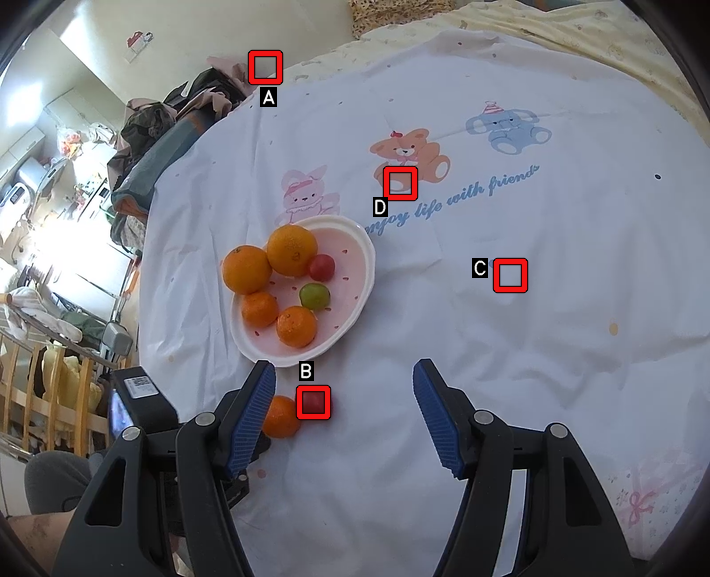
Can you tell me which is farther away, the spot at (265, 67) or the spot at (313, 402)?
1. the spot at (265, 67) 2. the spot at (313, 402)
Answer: 1
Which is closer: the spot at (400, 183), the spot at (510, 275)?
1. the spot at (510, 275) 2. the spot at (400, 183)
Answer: 1
